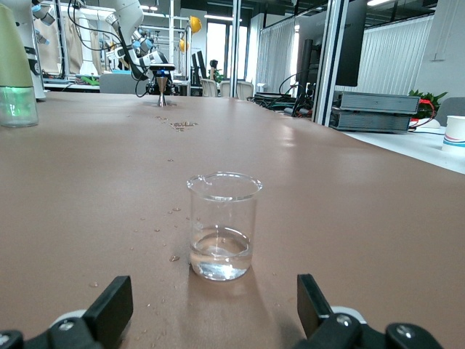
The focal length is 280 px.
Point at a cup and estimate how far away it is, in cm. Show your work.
Position in the image: (225, 241)
Endpoints: (224, 172), (224, 280)
Size in pixels = 280 - 172 = 108 px
Real size ≈ 7.8 cm
Distance from the camera = focal length · real size / size in pixels = 280 · 7.8 / 108 = 20.2 cm
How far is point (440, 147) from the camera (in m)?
0.739
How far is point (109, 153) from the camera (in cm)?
45.7
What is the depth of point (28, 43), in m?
1.008
